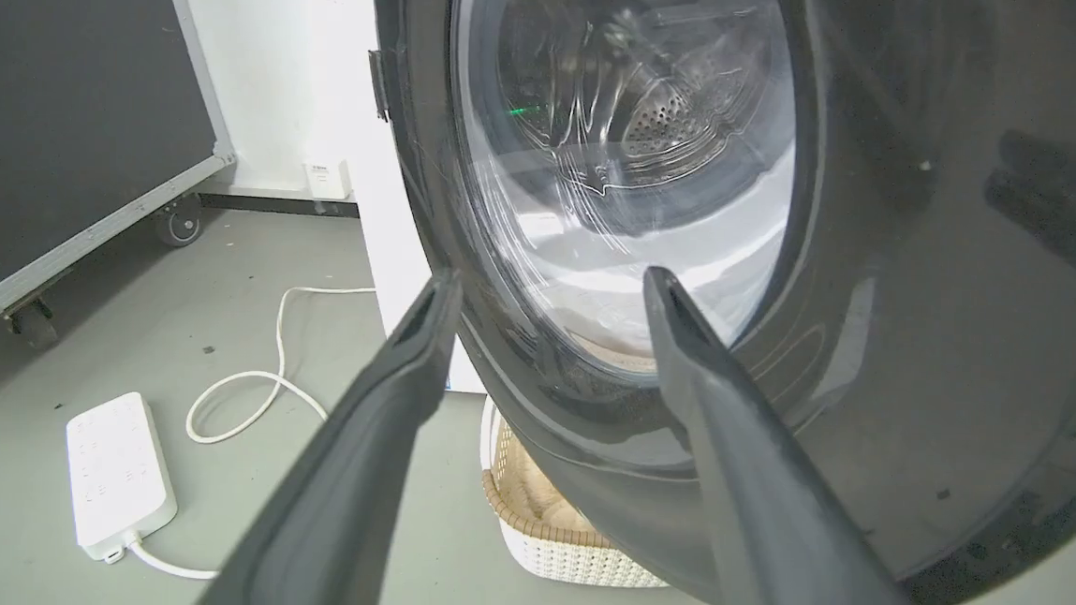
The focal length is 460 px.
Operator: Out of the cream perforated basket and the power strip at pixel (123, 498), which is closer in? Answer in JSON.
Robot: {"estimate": "cream perforated basket"}
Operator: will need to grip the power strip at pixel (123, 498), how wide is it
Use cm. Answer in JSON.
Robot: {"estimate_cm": 11.1}
